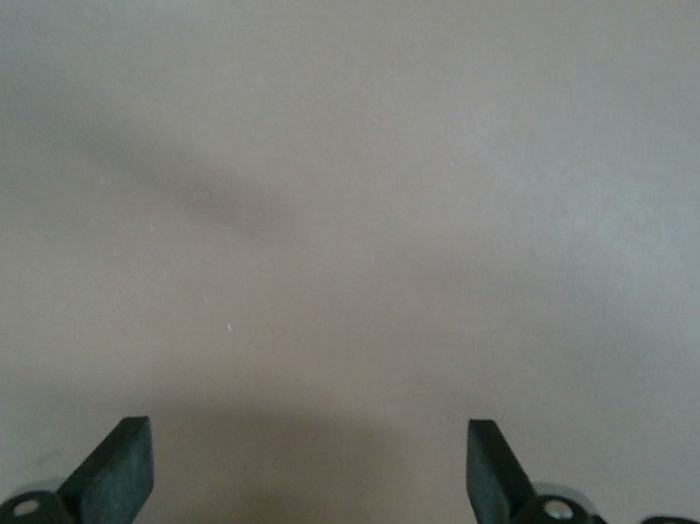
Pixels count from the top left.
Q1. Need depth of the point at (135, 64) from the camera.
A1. 0.318m

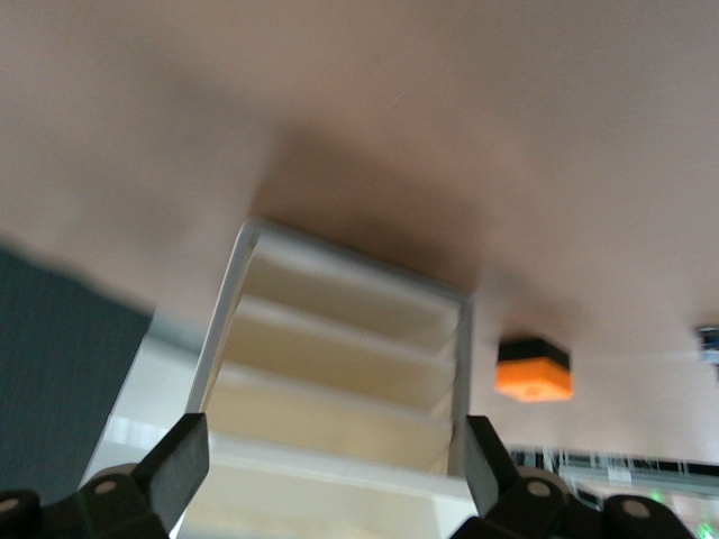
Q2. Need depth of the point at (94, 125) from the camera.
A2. 0.365m

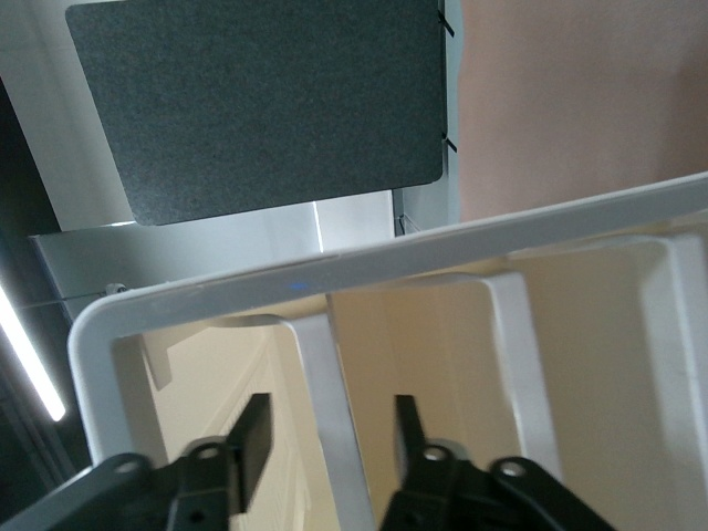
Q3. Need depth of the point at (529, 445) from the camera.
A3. 0.147m

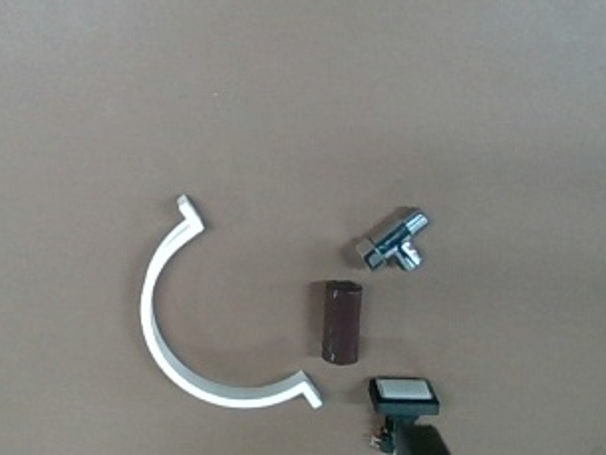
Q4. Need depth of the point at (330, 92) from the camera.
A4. 0.594m

